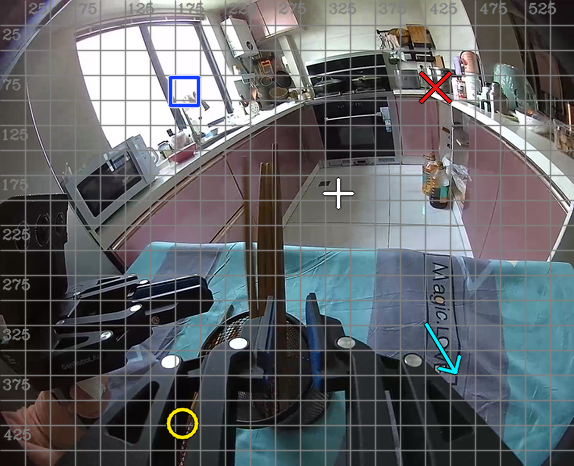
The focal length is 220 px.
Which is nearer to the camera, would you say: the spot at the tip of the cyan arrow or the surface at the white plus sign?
The spot at the tip of the cyan arrow
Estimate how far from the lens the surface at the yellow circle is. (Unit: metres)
0.05 meters
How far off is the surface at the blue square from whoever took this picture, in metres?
1.31 meters
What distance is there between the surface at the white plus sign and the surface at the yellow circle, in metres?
1.84 meters
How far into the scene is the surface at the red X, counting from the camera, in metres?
1.09 meters
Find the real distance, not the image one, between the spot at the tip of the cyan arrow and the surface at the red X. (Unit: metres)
1.95 meters
